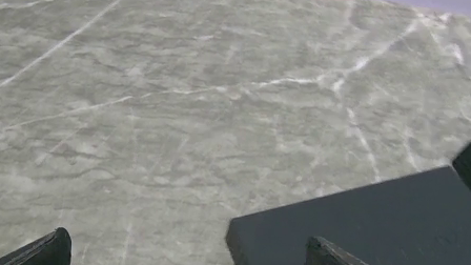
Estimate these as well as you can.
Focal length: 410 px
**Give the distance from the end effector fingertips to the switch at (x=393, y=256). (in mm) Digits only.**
141

